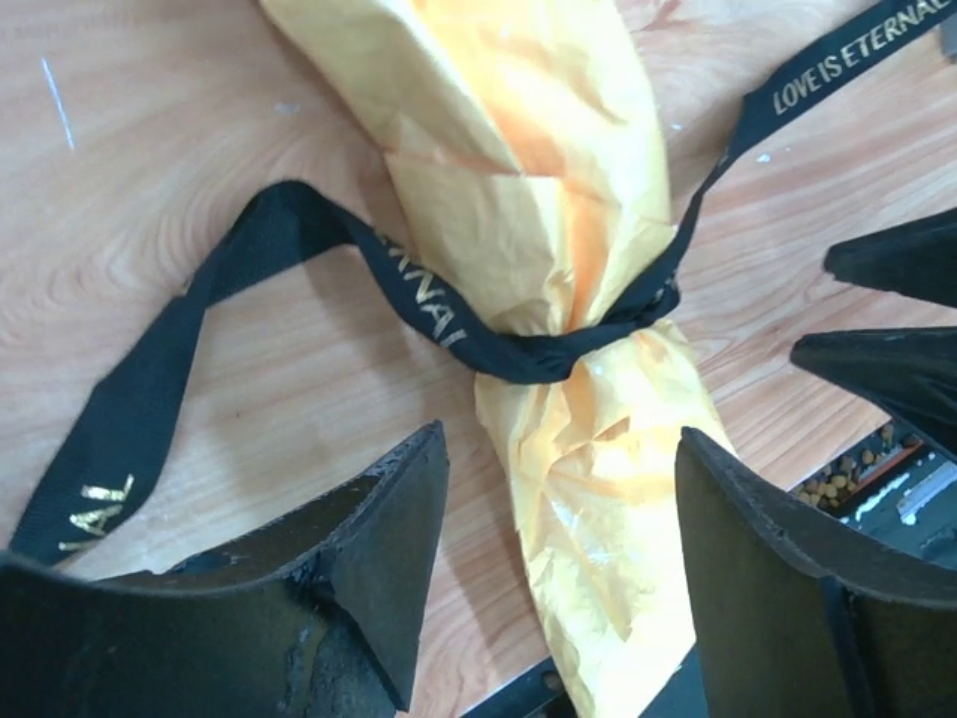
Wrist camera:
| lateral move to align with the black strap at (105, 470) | left by 11.0 centimetres |
